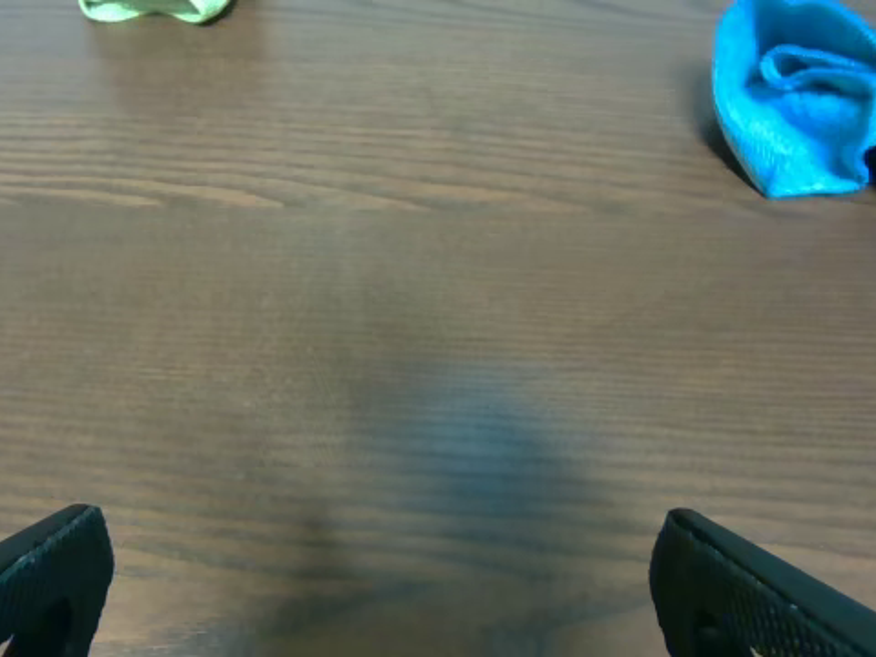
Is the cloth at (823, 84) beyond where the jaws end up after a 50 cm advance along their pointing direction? No.
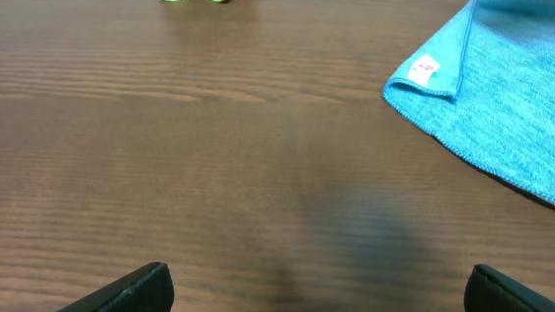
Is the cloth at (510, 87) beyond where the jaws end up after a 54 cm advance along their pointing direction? No.
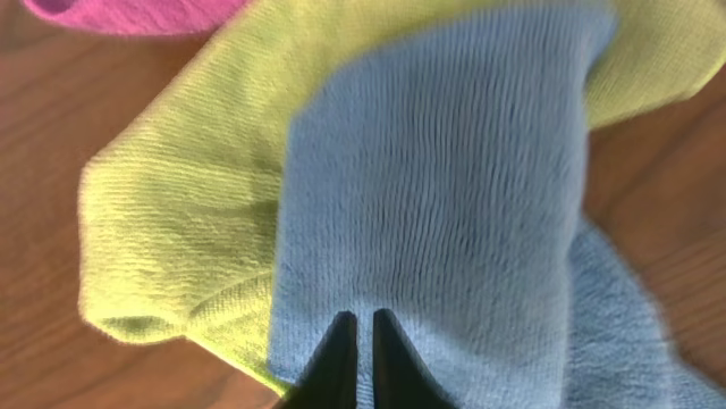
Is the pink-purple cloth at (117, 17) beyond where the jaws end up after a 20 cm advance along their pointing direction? No.
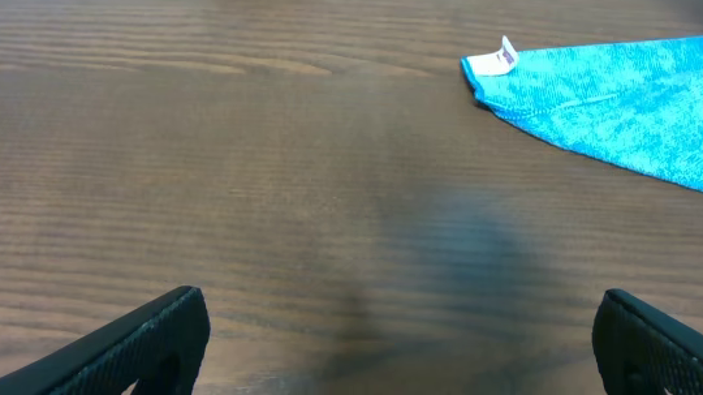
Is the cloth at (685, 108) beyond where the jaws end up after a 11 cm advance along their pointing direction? Yes.
